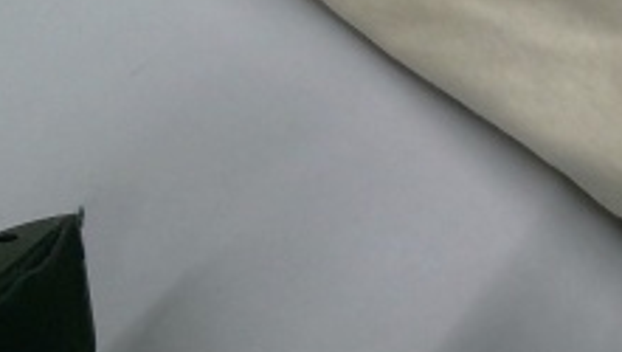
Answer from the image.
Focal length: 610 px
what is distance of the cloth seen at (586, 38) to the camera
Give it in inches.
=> 4.8 in
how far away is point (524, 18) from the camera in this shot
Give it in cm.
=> 12.7 cm
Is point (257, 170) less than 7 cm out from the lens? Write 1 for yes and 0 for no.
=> 0
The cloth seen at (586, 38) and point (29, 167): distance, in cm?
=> 11.2 cm
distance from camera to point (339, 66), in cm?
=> 14.0 cm
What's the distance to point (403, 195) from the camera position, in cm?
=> 12.8 cm
